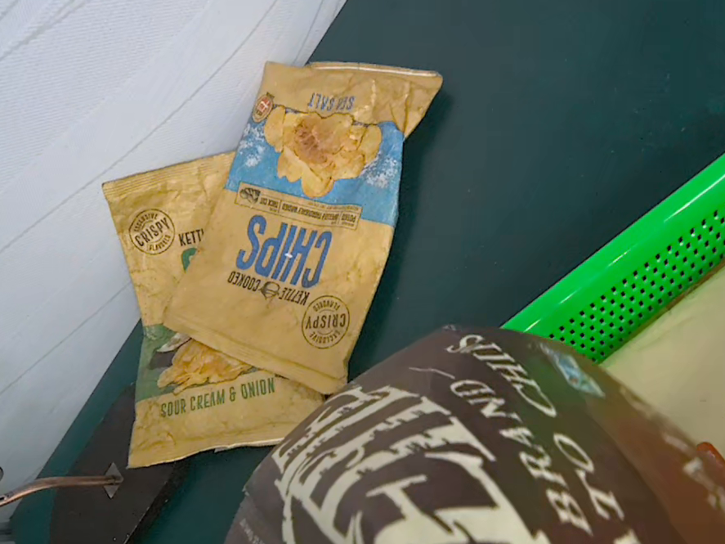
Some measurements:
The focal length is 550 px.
How long is the tan CHIPS bag at <275, 292> from one end to the other? Probably 26.6cm.
